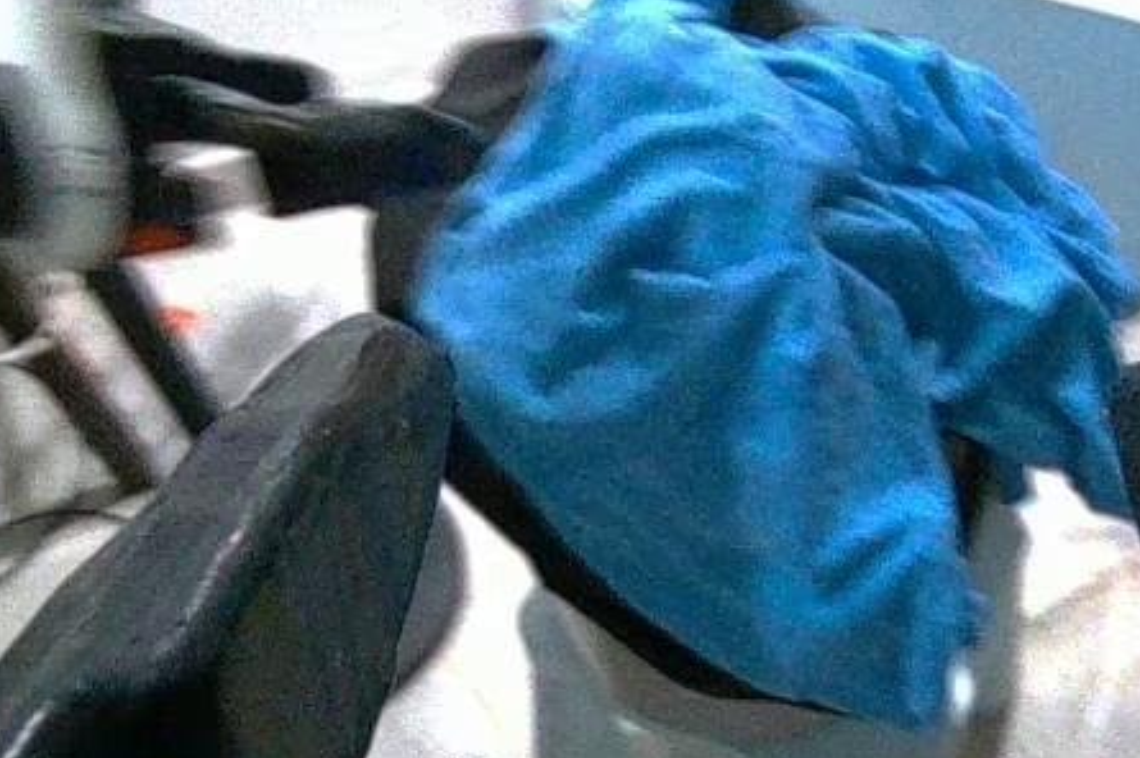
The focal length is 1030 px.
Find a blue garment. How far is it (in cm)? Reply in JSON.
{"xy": [741, 265], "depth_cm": 32.4}
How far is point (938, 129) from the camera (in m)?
0.39
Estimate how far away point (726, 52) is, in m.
0.35
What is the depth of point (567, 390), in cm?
34.1
